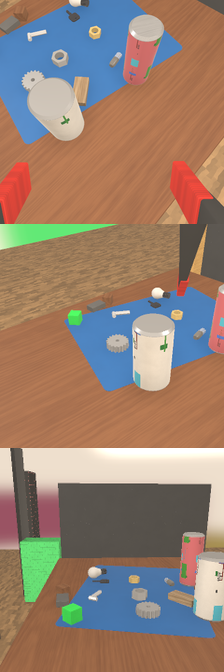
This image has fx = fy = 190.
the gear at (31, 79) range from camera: 39.1 centimeters
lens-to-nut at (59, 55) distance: 42.2 centimeters
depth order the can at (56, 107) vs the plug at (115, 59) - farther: the plug
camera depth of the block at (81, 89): 38.0 centimeters
